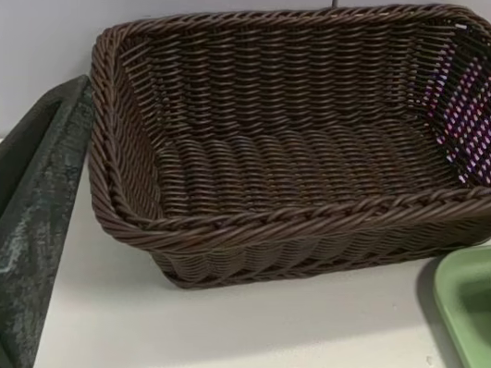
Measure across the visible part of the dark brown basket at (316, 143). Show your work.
True size ~ 18.8 cm
Edge pixels: (308, 11), (335, 269)
Apparent size = sqrt((335 - 308)**2 + (269 - 11)**2) = 259 px
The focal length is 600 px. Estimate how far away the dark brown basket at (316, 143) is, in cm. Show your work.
Distance from the camera = focal length * true size / apparent size = 600 * 18.8 / 259 = 43.6 cm
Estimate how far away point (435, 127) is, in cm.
49.2
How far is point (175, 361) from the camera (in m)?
0.347
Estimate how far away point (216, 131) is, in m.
0.481
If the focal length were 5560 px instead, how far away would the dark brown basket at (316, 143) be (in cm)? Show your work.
Distance from the camera = focal length * true size / apparent size = 5560 * 18.8 / 259 = 403.6 cm
